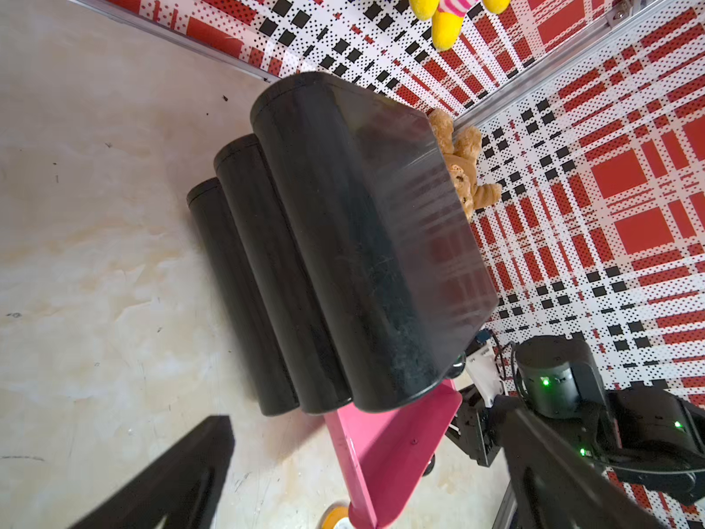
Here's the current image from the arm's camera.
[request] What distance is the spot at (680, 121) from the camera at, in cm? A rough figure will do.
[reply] Roughly 51cm.
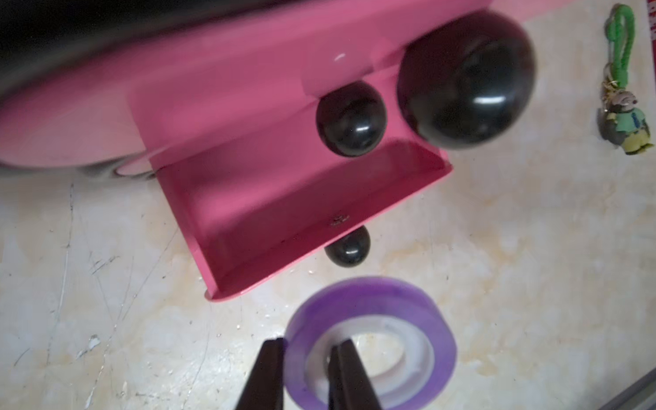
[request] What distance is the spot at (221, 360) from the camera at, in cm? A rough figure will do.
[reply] Roughly 20cm.
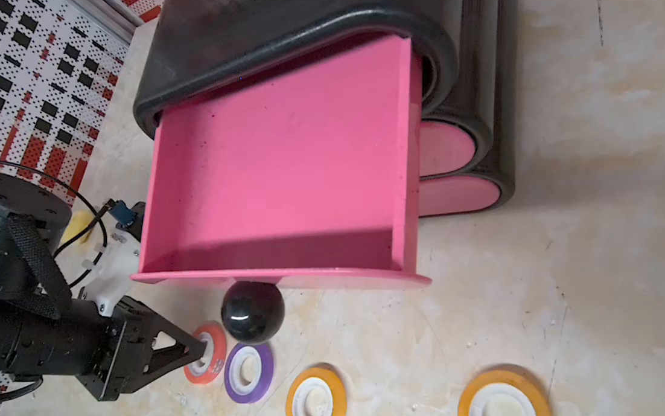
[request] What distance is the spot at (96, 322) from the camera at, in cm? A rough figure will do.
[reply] Roughly 33cm.
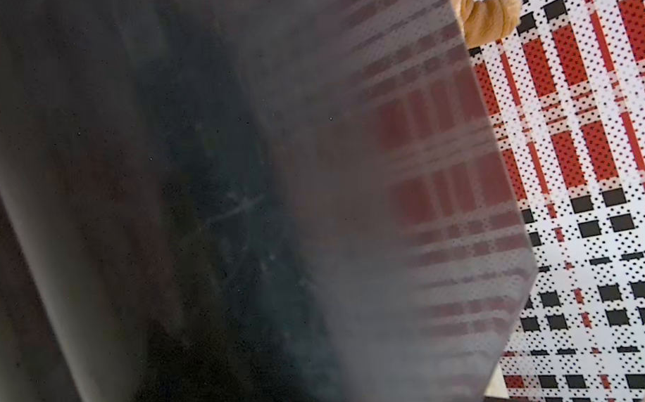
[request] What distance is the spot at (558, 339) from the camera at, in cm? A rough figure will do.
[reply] Roughly 70cm.
